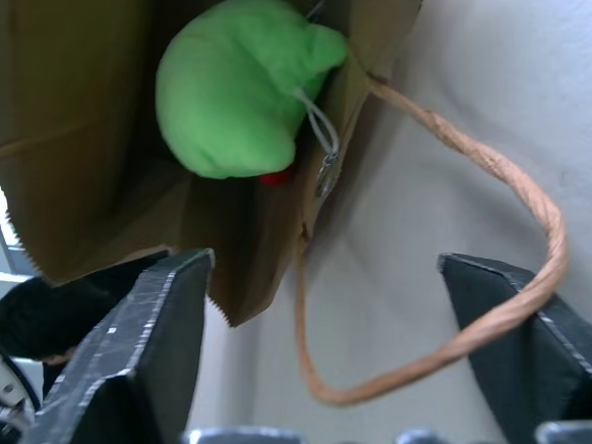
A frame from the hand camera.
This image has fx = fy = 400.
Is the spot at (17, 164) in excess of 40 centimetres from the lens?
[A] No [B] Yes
A
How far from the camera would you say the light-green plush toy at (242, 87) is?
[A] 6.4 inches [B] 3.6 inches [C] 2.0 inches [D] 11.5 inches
A
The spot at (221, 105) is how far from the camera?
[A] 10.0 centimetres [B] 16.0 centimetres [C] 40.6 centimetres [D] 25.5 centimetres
B
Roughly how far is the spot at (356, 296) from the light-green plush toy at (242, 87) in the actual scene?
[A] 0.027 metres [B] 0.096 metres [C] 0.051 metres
B
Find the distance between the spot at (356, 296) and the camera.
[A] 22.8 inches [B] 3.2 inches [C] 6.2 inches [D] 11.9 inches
C
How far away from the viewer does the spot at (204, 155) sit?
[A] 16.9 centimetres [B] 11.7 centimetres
A
